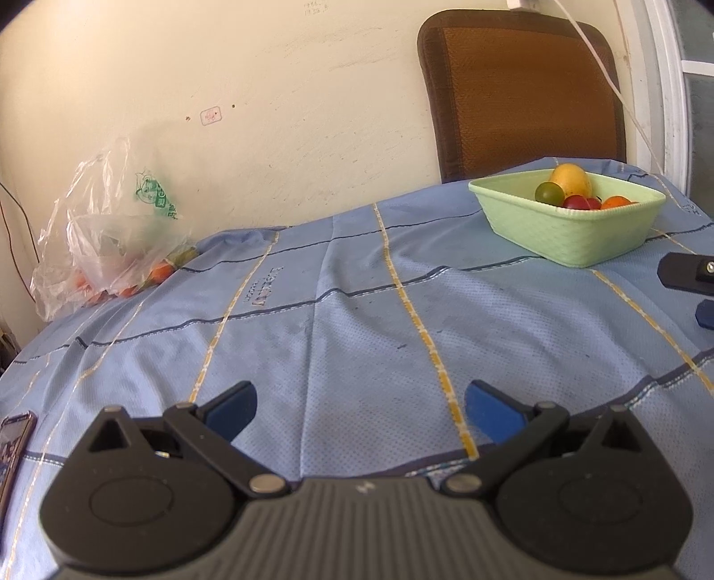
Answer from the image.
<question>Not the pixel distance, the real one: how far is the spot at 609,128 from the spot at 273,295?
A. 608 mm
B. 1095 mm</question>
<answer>A.</answer>
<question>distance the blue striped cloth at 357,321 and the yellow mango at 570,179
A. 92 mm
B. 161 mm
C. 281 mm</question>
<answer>C.</answer>
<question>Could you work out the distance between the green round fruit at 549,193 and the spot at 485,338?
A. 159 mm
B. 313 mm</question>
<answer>A.</answer>
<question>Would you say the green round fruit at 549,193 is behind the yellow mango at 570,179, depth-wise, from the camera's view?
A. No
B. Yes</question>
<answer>A.</answer>
